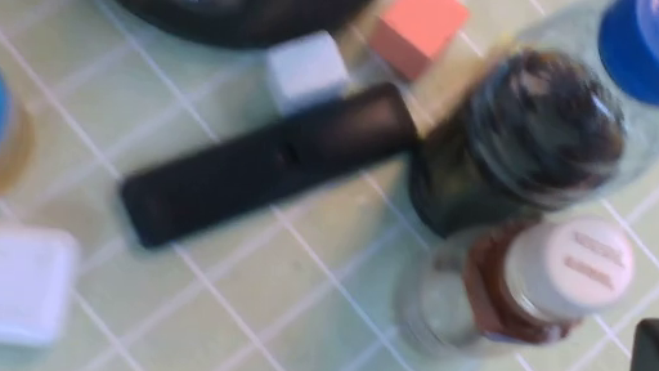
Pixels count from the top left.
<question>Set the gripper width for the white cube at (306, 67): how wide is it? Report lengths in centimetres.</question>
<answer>Around 3.8cm, I'd say.</answer>
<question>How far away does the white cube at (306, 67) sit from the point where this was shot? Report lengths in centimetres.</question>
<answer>I'd say 37.4cm.</answer>
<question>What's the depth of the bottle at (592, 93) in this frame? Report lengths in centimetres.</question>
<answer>24.2cm.</answer>
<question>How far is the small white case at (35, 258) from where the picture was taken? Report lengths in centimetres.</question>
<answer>The camera is 34.5cm from the small white case at (35, 258).</answer>
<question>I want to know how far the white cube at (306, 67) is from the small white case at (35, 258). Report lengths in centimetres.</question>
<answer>Approximately 14.9cm.</answer>
